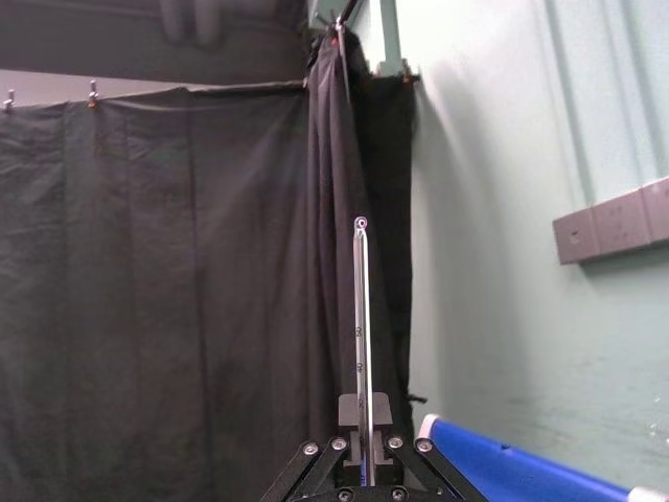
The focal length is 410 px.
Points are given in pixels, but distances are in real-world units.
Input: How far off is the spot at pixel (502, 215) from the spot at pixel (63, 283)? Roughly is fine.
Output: Around 1.2m.
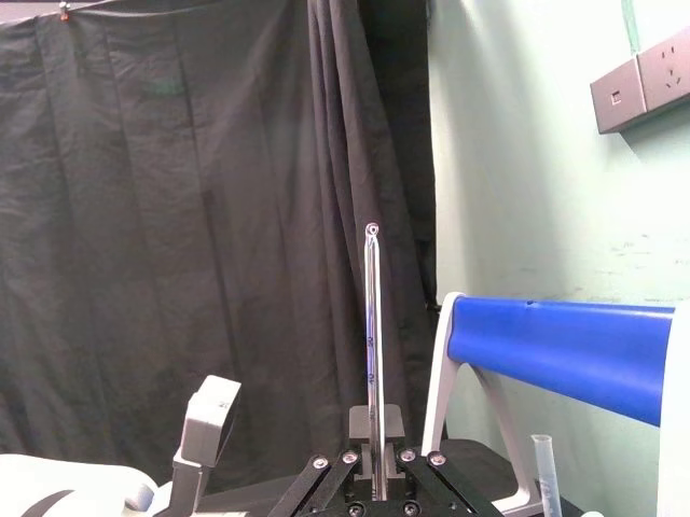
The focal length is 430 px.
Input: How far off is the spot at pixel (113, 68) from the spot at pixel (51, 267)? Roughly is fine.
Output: Around 0.6m.
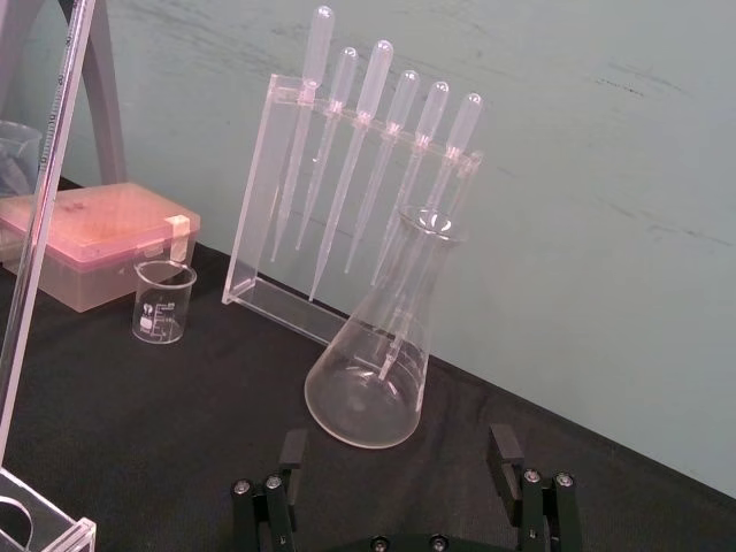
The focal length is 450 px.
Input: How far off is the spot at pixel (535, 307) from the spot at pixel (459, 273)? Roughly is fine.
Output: Around 0.1m.
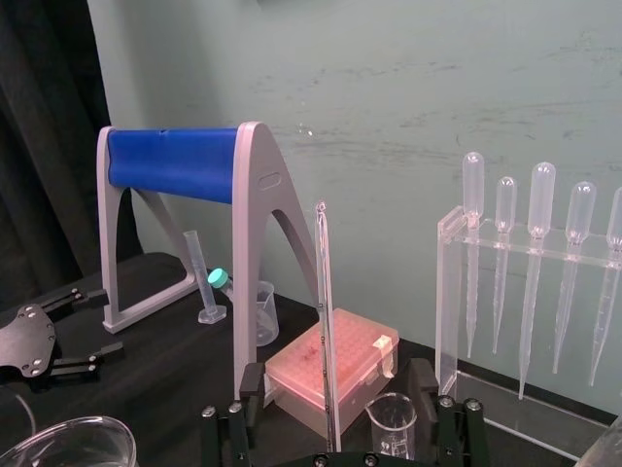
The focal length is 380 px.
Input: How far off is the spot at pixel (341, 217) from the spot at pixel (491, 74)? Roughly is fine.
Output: Around 0.4m.
